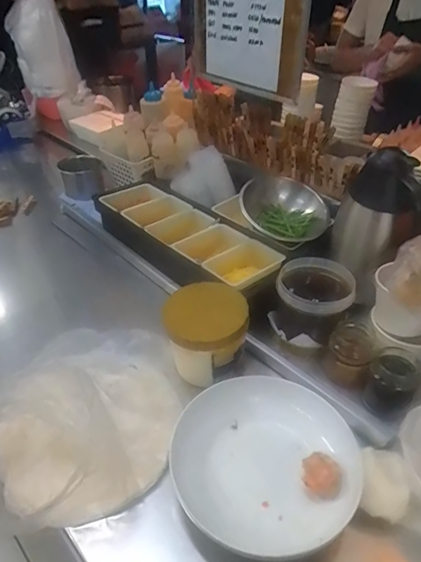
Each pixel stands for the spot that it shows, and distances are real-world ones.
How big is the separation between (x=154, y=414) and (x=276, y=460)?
0.586 ft

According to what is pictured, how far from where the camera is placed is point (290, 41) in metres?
0.747

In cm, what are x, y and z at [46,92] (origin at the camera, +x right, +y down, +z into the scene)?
(-60.3, -69.2, 153.9)

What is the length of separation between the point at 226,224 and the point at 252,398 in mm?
401

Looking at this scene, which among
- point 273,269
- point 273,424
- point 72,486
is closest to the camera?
point 72,486

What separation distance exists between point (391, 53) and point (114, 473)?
1.429m

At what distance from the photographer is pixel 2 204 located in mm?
1073

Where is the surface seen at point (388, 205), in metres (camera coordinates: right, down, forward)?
(0.282, -0.119, 0.663)

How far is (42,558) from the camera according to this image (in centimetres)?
116.7

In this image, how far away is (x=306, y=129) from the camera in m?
0.787

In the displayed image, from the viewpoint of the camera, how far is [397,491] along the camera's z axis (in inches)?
18.77

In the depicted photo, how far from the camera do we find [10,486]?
0.514 m

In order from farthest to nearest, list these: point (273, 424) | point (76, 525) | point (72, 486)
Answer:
point (273, 424)
point (76, 525)
point (72, 486)

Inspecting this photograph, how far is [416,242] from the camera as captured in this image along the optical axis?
59.6 cm

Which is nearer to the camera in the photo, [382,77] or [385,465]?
[385,465]

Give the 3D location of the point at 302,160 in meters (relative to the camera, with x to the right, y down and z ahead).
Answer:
(0.180, -0.238, 0.825)

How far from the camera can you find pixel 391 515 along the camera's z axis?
471mm

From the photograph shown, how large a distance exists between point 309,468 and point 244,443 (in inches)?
3.60

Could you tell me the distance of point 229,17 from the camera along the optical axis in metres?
0.826

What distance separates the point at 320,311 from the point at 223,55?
0.612 meters

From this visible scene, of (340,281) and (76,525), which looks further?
(340,281)

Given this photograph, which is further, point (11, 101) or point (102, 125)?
point (11, 101)
